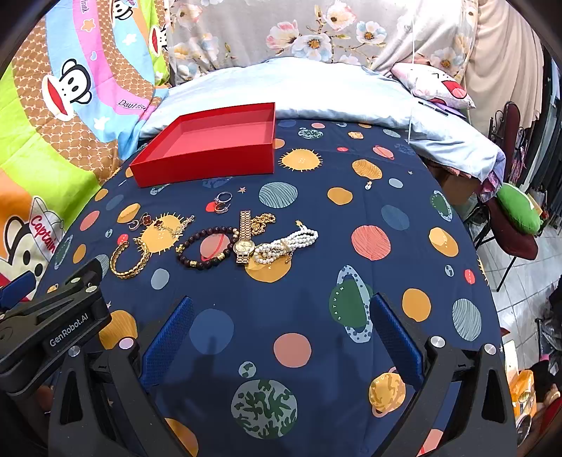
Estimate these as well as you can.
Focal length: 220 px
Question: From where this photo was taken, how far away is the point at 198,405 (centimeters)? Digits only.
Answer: 12.6

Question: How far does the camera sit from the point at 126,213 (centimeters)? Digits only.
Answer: 27.7

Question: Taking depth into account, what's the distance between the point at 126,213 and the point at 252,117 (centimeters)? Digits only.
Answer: 34.6

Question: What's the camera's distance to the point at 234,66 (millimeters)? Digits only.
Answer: 940

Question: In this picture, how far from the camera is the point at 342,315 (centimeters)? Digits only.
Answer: 17.6

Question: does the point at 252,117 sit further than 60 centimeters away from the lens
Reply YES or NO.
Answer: NO

